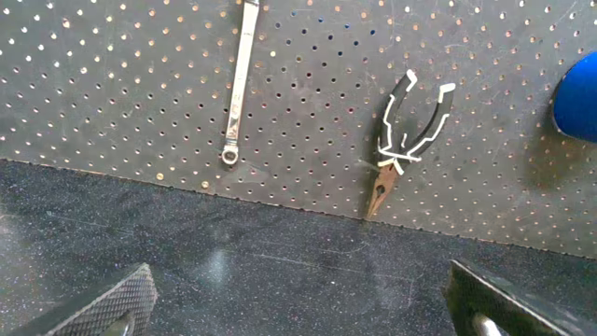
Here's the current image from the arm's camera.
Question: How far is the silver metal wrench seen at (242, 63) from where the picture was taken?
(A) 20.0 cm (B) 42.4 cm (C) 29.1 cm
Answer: C

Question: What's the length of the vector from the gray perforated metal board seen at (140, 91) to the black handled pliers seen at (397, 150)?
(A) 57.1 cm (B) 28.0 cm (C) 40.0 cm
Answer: B

